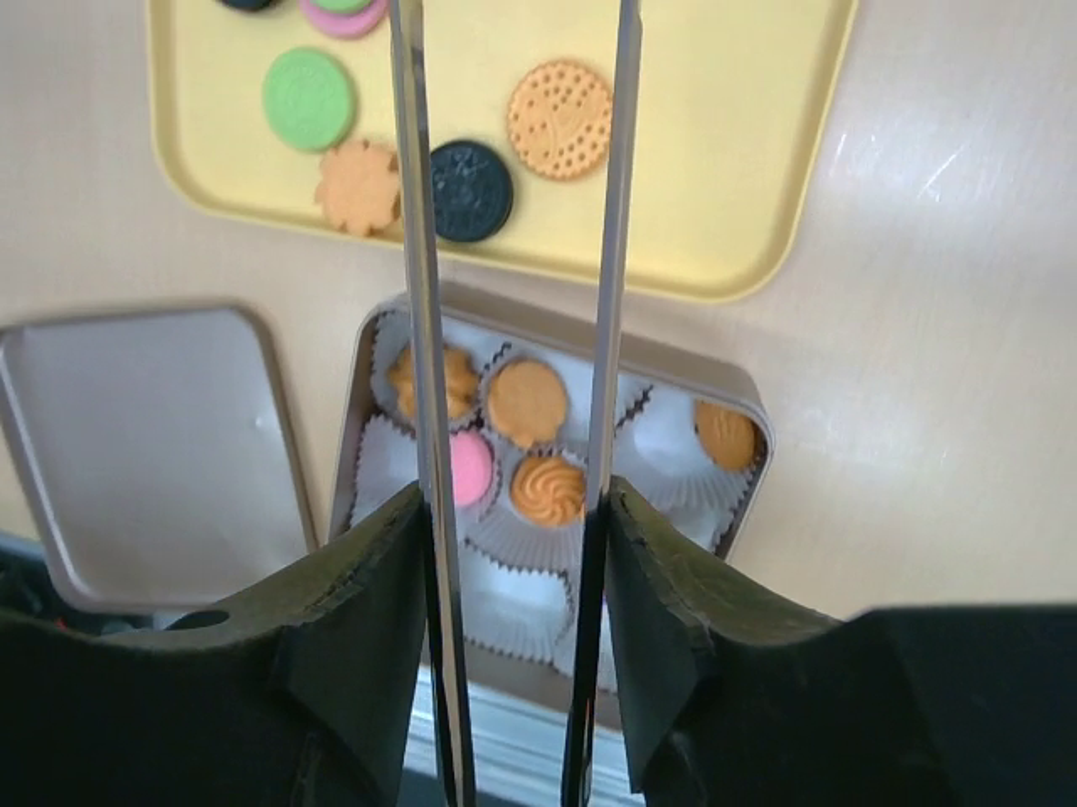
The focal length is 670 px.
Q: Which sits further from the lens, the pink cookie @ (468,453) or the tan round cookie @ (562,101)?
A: the pink cookie
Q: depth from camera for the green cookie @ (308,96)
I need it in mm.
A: 308 mm, roughly.
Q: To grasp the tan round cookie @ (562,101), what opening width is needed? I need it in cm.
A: Approximately 4.5 cm.
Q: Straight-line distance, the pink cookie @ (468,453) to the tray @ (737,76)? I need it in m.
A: Best guess: 0.210 m.
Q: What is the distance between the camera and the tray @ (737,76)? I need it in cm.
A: Depth: 27.9 cm.
